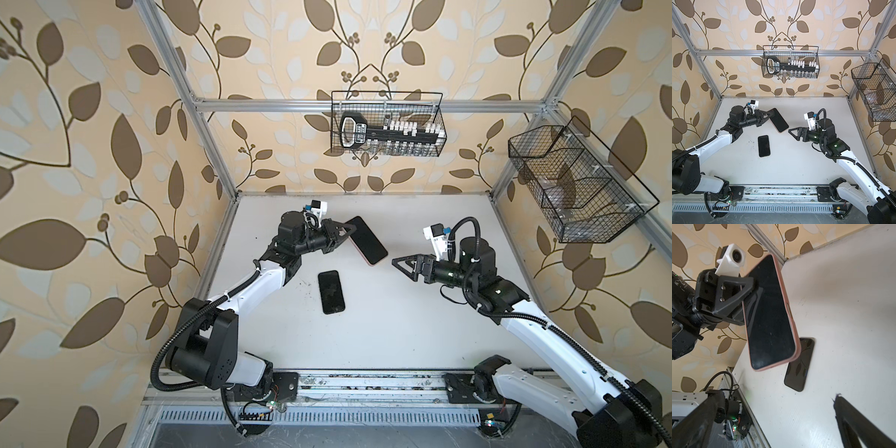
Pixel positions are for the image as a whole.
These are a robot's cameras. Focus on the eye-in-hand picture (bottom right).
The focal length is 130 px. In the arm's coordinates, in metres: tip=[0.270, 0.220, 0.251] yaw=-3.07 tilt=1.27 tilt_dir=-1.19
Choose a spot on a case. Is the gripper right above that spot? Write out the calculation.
Case: pixel (797, 347)
Where the gripper would land: (865, 424)
Gap right in the image ≈ 0.010 m, after correcting for the viewing angle (in raw pixels, the point is left of the landing spot)
Gap up in the image ≈ 0.056 m
Image right, in the arm's axes = (cos(yaw), sin(yaw)) = (cos(-3.07), sin(-3.07)) = (-0.997, -0.072)
Image up, in the arm's axes = (-sin(yaw), cos(yaw)) = (0.072, -0.997)
Move = gap right * image right + gap up * image up = 0.010 * (-0.997, -0.072) + 0.056 * (0.072, -0.997) = (-0.006, -0.057) m
Goal = tip + move = (0.270, 0.220) + (-0.006, -0.057) = (0.264, 0.163) m
Distance to move = sqrt((-0.006)^2 + (-0.057)^2) = 0.057 m
Lined up (within 0.02 m)? 0.057 >= 0.02, so no
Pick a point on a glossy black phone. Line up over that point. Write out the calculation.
Glossy black phone: pixel (802, 365)
Where the gripper would land: (865, 424)
Gap right in the image ≈ -0.108 m
Gap up in the image ≈ 0.142 m
Image right, in the arm's axes = (cos(yaw), sin(yaw)) = (cos(-3.07), sin(-3.07)) = (-0.997, -0.072)
Image up, in the arm's axes = (-sin(yaw), cos(yaw)) = (0.072, -0.997)
Move = gap right * image right + gap up * image up = -0.108 * (-0.997, -0.072) + 0.142 * (0.072, -0.997) = (0.118, -0.134) m
Goal = tip + move = (0.270, 0.220) + (0.118, -0.134) = (0.388, 0.086) m
Distance to move = sqrt(0.118^2 + (-0.134)^2) = 0.179 m
Lined up already (within 0.02 m)? 0.179 >= 0.02, so no
